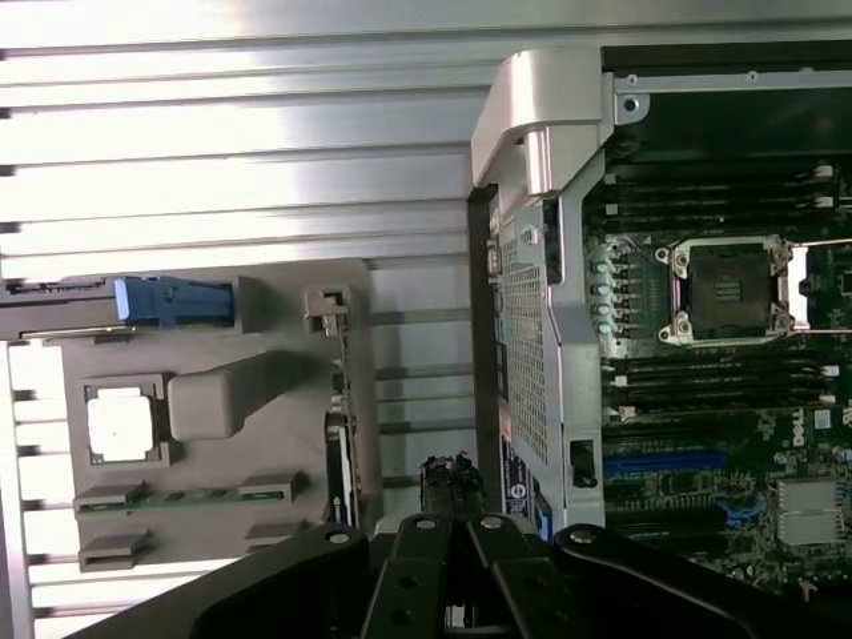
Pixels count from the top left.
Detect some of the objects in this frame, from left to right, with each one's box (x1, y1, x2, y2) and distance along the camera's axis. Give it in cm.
1. open computer chassis: [471, 43, 852, 600], 36.0 cm
2. green computer motherboard: [584, 158, 852, 599], 36.2 cm

